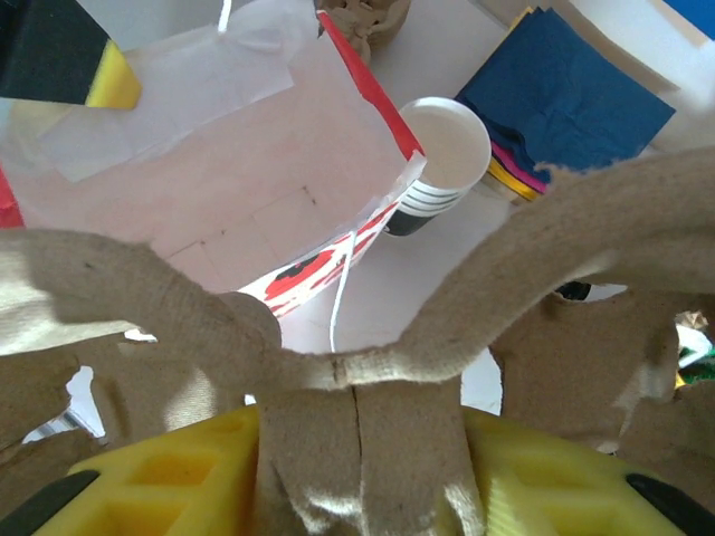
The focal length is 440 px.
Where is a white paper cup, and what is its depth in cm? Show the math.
Location: (450, 133)
Edges: (435, 216), (449, 100)
Apparent span = sqrt((449 - 435)^2 + (216 - 100)^2) = 117 px
Physical span: about 10.2 cm
Distance from the camera = focal length * physical span / apparent span = 440 * 10.2 / 117 = 38.4 cm
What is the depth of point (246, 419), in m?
0.081
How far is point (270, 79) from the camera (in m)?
0.280
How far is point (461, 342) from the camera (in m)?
0.061
